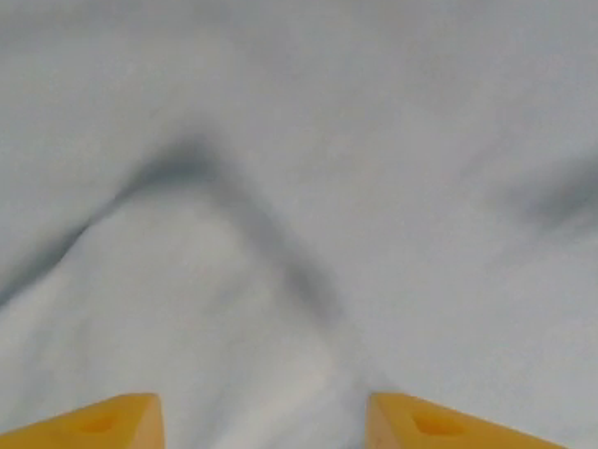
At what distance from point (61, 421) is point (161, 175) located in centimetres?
10.2

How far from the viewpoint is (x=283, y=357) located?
205 millimetres

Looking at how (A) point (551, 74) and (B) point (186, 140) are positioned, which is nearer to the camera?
(B) point (186, 140)

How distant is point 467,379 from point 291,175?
10.2cm

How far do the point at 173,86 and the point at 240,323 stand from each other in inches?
2.91

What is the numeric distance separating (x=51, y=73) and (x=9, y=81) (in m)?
0.01

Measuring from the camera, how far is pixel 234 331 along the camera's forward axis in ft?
0.64

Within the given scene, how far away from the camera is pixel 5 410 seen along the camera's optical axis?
182 mm

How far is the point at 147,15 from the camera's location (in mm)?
159

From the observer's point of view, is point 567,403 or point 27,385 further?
point 567,403

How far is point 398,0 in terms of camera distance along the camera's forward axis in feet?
0.58

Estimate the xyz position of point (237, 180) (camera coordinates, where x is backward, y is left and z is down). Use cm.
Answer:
(-18.1, 1.8, -1.3)

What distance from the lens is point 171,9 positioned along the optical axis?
6.30 inches

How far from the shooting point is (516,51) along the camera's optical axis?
195 mm

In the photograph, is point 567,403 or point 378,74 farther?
point 567,403

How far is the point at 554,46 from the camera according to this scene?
19.9 centimetres

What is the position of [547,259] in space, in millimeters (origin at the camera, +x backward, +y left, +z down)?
(-226, -84, 11)

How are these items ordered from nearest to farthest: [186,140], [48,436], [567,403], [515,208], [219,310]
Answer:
1. [48,436]
2. [186,140]
3. [219,310]
4. [515,208]
5. [567,403]

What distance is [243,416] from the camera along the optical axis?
20.8cm

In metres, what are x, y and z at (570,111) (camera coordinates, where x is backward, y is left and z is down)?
(-0.209, -0.086, -0.036)

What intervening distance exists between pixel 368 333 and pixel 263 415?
4.3 cm

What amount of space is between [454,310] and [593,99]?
81 millimetres

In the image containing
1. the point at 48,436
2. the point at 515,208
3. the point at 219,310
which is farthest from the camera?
the point at 515,208
